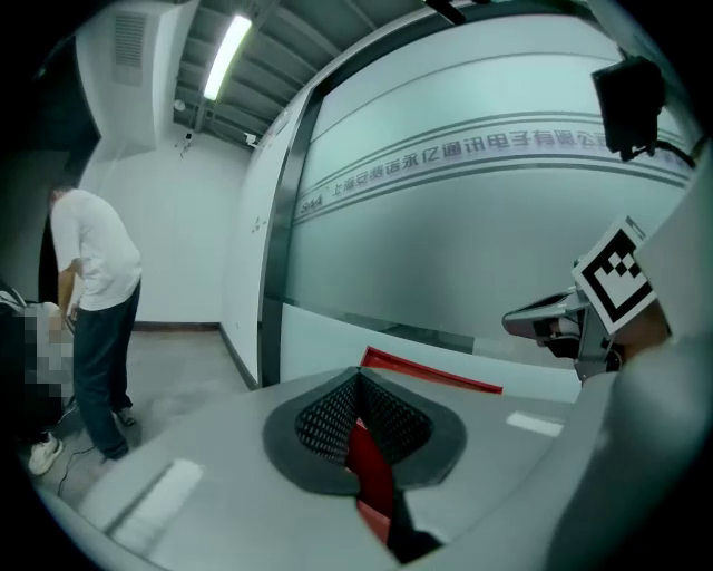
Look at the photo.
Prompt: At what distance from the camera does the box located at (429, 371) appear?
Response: about 377mm

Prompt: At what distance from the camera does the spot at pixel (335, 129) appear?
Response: about 772mm

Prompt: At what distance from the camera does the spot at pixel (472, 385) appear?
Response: about 304mm

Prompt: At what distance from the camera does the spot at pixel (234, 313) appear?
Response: about 1467mm

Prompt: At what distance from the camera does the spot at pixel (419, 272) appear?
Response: about 433mm

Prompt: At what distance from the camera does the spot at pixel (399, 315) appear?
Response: about 459mm

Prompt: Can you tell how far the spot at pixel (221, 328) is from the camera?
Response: about 2076mm

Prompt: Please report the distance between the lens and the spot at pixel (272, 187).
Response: about 1108mm

